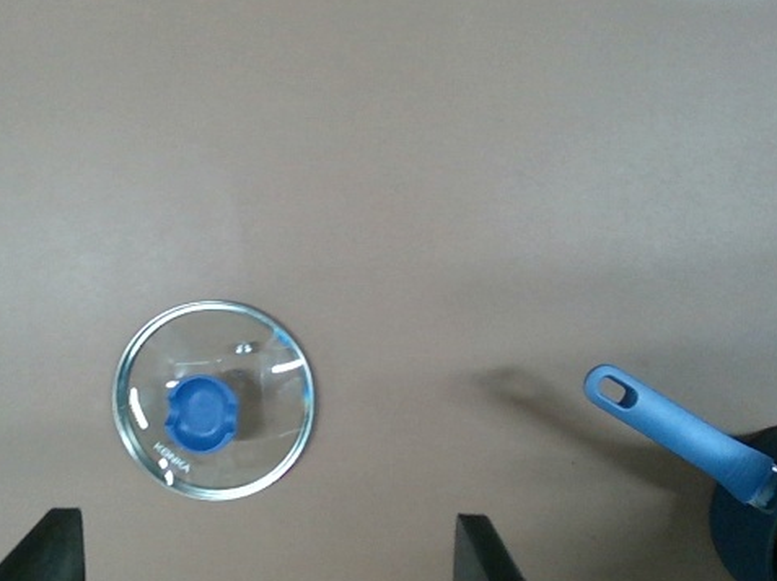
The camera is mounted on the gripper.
range to the lid at (x=215, y=399): 492 mm
the lid at (x=215, y=399) left-right relation to gripper: left
